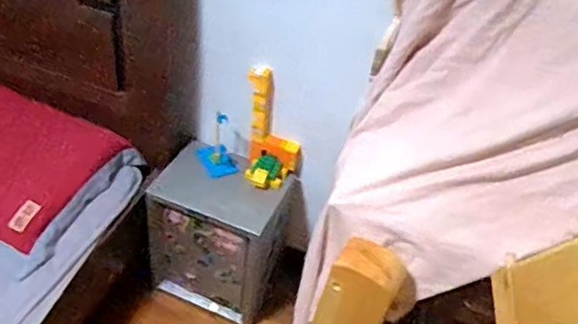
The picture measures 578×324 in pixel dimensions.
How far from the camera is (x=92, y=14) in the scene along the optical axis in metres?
1.28

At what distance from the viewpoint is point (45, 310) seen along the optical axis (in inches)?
46.20

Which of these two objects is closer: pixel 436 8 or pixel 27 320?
pixel 436 8

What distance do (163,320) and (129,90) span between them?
618 millimetres

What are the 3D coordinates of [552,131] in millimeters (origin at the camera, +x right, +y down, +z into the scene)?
(424, -50, 928)

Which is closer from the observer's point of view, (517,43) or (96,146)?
(517,43)

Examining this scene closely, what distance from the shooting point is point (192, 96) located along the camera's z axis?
1507mm

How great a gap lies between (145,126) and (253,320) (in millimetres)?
600

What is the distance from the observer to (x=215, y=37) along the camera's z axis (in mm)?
1421

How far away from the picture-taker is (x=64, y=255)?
124.8cm

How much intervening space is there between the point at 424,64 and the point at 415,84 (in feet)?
0.13

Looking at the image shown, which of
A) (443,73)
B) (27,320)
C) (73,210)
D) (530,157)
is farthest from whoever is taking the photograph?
(73,210)

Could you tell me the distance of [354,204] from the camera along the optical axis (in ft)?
3.15

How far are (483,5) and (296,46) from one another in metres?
0.63

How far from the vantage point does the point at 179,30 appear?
1.42 m

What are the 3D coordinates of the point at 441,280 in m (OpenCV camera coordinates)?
(0.240, 0.186, 0.914)

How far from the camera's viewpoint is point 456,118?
1.01 meters

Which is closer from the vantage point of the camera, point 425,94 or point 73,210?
point 425,94

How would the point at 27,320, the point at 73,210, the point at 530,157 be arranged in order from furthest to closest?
the point at 73,210 → the point at 27,320 → the point at 530,157

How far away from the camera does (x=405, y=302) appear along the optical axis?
958 mm

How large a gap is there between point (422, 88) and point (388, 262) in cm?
33.7

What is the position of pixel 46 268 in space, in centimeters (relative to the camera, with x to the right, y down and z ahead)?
(-52.5, 23.0, 122.1)

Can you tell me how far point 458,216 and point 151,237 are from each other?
85.4 centimetres
